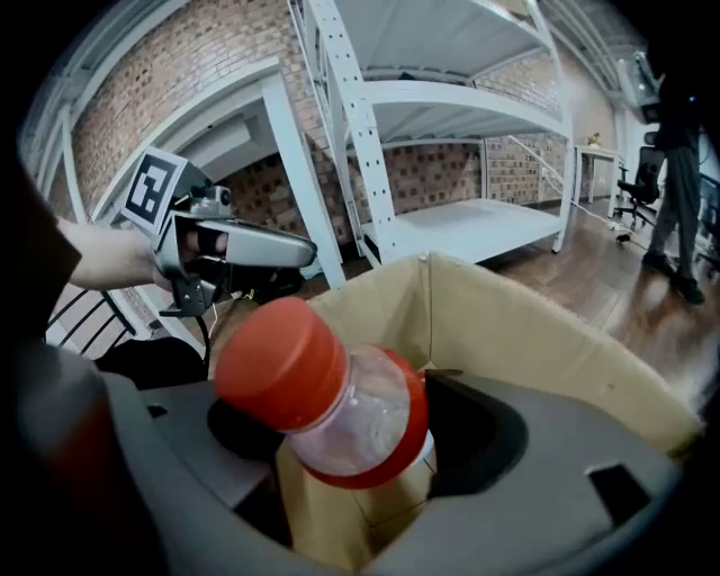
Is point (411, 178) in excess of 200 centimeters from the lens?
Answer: No.
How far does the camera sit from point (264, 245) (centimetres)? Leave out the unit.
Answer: 14
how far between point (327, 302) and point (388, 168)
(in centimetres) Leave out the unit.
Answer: 93
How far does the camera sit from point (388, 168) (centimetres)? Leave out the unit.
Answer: 84
